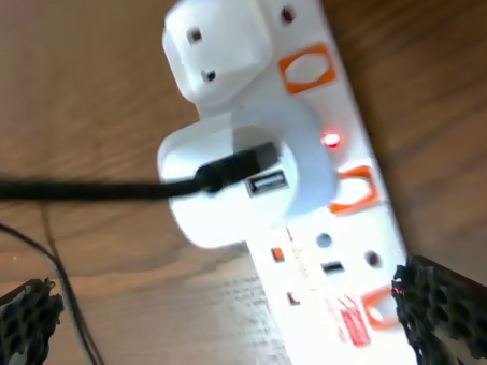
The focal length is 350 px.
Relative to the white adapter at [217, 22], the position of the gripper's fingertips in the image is lower.
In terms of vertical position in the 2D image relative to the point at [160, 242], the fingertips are further down.
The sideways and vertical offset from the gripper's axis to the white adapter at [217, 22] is 0.1 inches to the right and 2.6 inches up.
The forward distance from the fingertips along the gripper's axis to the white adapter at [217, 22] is 3.6 inches.
